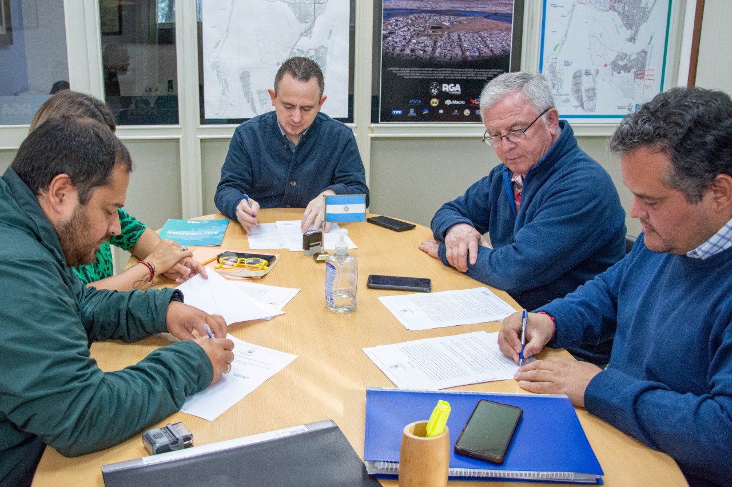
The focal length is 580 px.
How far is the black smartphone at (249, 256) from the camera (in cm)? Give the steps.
Edges: (217, 256), (275, 261)
Actual size across the line of sight ≈ 19.8 cm
Size in pixels = √((275 - 217)² + (261 - 256)²) = 58 px
Depth = focal length · actual size / size in pixels = 580 · 19.8 / 58 = 198.0 cm
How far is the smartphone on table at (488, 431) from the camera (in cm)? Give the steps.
Edges: (499, 402), (476, 458)
Actual size across the line of sight ≈ 10.2 cm
Size in pixels = √((499 - 476)² + (458 - 402)²) = 61 px
Depth = focal length · actual size / size in pixels = 580 · 10.2 / 61 = 97.0 cm
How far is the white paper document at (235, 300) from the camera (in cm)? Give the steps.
Edges: (176, 287), (283, 313)
Actual size across the line of sight ≈ 29.9 cm
Size in pixels = √((283 - 176)² + (313 - 287)²) = 110 px
Depth = focal length · actual size / size in pixels = 580 · 29.9 / 110 = 157.7 cm
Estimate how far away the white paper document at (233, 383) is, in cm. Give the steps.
Edges: (180, 410), (297, 357)
Actual size across the line of sight ≈ 27.0 cm
Size in pixels = √((297 - 180)² + (410 - 357)²) = 128 px
Depth = focal length · actual size / size in pixels = 580 · 27.0 / 128 = 122.3 cm
